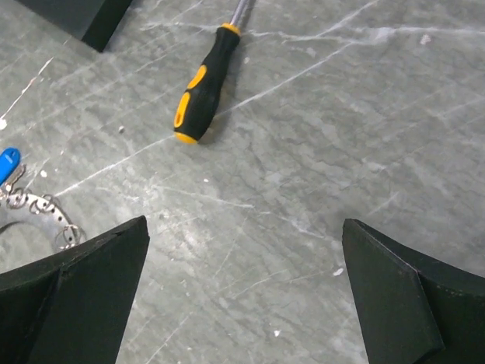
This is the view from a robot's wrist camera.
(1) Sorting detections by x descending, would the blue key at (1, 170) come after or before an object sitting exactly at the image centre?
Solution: after
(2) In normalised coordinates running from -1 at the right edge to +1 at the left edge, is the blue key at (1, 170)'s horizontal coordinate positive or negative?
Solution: positive
